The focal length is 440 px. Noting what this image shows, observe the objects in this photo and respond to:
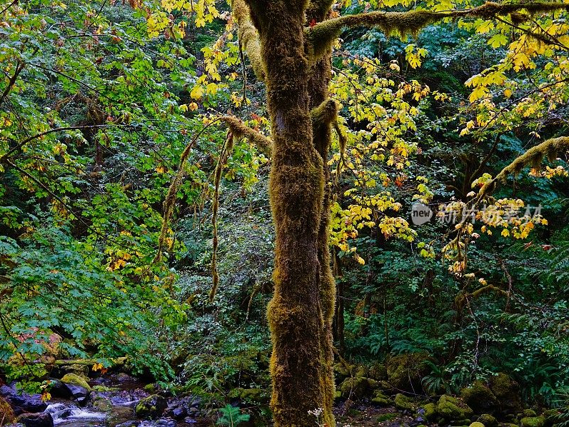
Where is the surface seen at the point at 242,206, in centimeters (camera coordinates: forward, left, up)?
(987, 95, 15)

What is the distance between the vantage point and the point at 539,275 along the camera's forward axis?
29.5 ft

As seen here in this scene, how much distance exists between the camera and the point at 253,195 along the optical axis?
933 centimetres

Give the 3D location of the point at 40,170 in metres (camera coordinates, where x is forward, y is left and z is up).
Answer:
(5.63, 3.14, 0.56)

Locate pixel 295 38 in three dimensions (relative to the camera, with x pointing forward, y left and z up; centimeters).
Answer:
(263, -6, 105)

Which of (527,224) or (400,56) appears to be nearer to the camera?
(527,224)

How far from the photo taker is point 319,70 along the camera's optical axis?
10.8 feet

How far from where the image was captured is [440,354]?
35.6ft

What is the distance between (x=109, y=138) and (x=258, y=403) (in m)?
5.44

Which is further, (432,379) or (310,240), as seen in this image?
(432,379)

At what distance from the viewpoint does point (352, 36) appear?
14.1m

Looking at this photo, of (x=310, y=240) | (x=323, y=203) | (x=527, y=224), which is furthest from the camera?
(x=527, y=224)

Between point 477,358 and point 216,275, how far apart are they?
7837mm

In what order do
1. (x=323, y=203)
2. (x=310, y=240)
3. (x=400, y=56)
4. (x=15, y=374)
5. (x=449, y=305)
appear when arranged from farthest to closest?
1. (x=400, y=56)
2. (x=449, y=305)
3. (x=15, y=374)
4. (x=323, y=203)
5. (x=310, y=240)

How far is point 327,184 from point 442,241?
22.2 ft

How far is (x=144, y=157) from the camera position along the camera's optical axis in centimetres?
543

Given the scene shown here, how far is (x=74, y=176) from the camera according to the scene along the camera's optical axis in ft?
18.1

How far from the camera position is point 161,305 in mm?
5495

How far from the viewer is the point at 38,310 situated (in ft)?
13.2

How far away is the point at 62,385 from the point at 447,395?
8686mm

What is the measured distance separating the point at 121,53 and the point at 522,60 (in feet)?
14.7

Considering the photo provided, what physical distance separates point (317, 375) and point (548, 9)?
2719mm

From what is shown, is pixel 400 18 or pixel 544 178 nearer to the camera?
pixel 400 18
